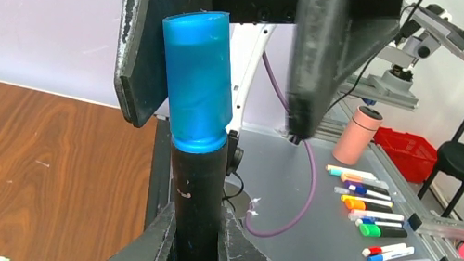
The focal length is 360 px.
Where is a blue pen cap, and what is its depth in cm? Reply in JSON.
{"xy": [197, 37], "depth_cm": 9.0}
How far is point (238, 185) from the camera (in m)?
0.695
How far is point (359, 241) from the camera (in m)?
0.664
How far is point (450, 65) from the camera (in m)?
2.566
